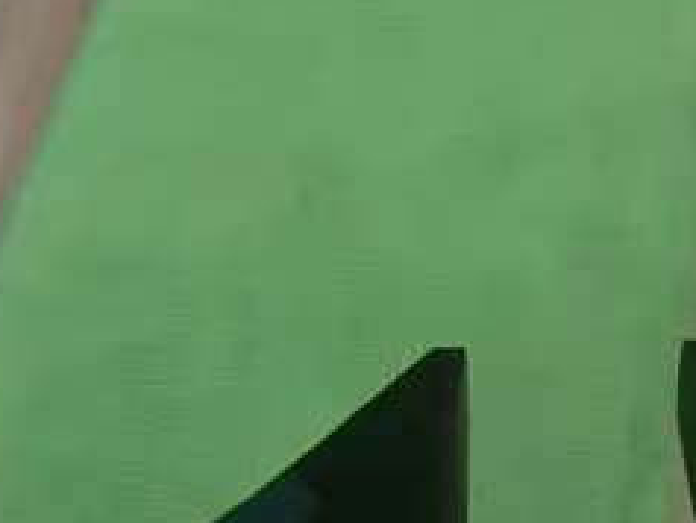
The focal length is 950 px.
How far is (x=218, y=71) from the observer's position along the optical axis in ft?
0.734

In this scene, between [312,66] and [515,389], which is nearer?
[515,389]

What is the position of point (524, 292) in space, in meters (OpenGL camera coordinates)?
(0.037, -0.006, -0.194)

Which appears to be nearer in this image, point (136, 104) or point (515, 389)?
point (515, 389)

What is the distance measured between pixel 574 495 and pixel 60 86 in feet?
0.483

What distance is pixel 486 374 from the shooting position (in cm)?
18.8

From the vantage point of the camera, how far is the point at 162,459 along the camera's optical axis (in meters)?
0.191

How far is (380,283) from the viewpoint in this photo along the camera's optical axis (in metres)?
0.199

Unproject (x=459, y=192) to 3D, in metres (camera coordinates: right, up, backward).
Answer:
(0.025, 0.015, -0.205)

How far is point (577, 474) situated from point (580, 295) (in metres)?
0.037

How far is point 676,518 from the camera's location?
6.85 inches

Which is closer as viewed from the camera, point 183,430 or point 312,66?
point 183,430

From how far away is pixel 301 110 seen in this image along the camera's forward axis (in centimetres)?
21.7

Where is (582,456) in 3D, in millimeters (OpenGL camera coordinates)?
(45, -37, -180)

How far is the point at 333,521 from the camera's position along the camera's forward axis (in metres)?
0.067

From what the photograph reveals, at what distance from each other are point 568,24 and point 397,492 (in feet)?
0.563

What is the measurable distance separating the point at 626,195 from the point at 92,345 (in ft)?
0.379

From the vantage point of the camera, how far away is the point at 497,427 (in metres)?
0.184

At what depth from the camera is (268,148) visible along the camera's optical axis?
21.5 centimetres

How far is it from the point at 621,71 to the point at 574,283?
0.054 metres

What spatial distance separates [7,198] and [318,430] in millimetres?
89
